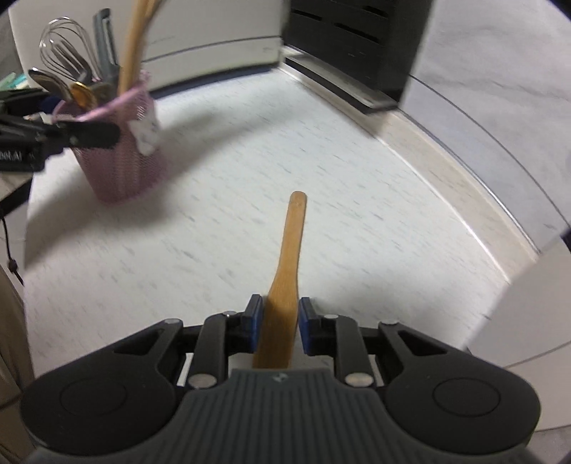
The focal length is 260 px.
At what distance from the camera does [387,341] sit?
0.252ft

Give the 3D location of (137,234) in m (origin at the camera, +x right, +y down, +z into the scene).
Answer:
(-0.121, -0.005, 0.202)

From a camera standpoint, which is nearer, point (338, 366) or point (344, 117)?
point (338, 366)

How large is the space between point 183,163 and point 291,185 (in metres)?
0.111

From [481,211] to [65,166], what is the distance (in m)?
0.471

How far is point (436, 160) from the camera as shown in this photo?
0.234 m

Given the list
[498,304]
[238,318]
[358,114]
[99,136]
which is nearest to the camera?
[238,318]

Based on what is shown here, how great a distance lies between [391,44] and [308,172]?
15.1 cm

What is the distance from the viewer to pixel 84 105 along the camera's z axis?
0.149m

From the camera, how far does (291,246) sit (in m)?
0.204

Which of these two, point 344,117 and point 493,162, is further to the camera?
point 344,117

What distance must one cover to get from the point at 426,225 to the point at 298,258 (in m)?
0.129

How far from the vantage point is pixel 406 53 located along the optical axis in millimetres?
189

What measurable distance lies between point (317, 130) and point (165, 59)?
0.756 ft

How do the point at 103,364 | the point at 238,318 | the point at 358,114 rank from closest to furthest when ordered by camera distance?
the point at 103,364 → the point at 238,318 → the point at 358,114

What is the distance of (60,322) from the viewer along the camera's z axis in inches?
6.00

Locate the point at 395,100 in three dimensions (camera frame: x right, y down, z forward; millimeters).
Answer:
(126, -155, 249)

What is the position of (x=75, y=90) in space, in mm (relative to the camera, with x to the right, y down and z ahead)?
(-158, -114, 134)

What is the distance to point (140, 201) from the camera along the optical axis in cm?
22.0

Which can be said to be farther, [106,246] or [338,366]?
[106,246]

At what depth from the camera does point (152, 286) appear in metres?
0.180

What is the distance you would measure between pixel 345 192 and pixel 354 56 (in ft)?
0.464

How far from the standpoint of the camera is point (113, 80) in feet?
0.537
